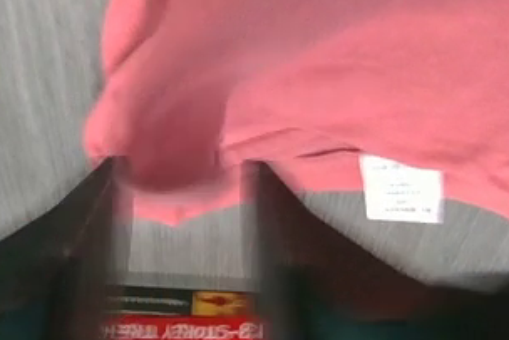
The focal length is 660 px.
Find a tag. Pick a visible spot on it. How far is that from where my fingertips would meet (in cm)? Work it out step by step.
Where the fingertips would meet: at (182, 169), depth ≈ 14.9 cm
Tag: at (402, 191), depth ≈ 23.6 cm
Forward = object depth − fingertip depth = 23.6 − 14.9 = 8.7 cm
Right of the fingertips ≈ 7.8 cm
Down from the fingertips ≈ 1.9 cm
Straight-line distance = √(forward² + right² + down²) = √(8.7² + 7.8² + 1.9²) = 11.8 cm
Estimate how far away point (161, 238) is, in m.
0.282
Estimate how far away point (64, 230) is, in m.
0.096
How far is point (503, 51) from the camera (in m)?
0.195
